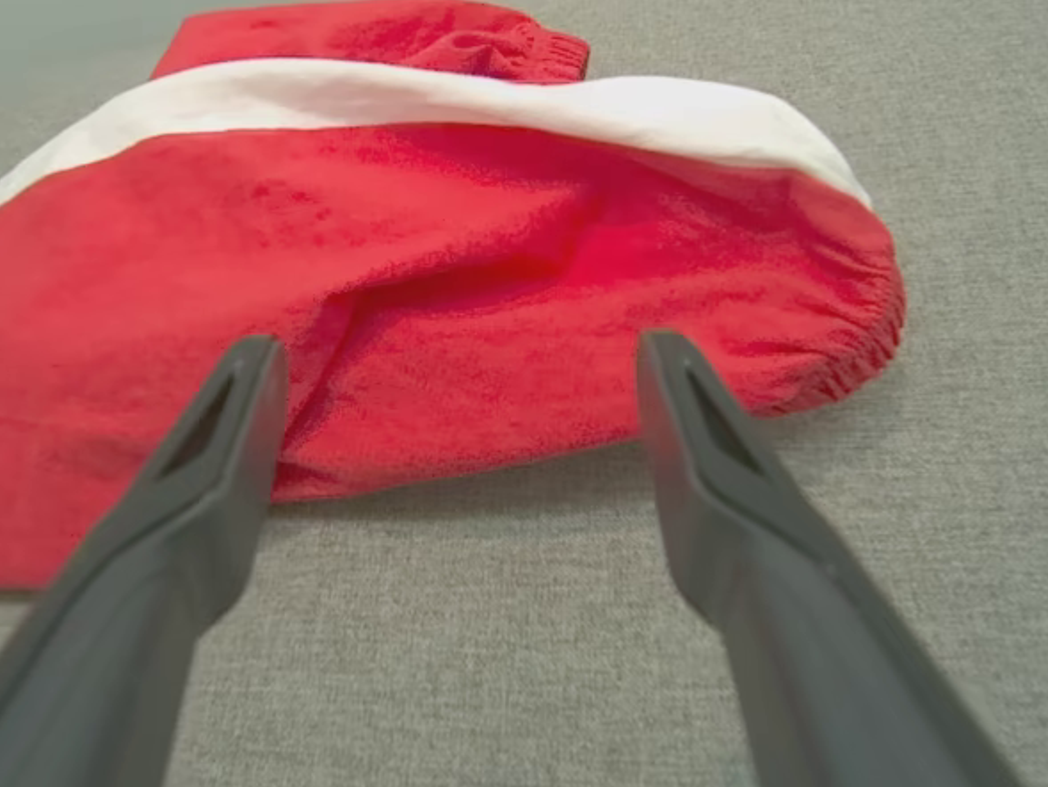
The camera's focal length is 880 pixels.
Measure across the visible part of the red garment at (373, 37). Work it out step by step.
True size ≈ 14.2 cm
Opposite edges: (177, 35), (585, 41)
Size in pixels = sqrt((585 - 177)^2 + (41 - 35)^2) = 408 px
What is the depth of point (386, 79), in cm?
21.9
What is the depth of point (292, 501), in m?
0.220
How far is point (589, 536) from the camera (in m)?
0.195
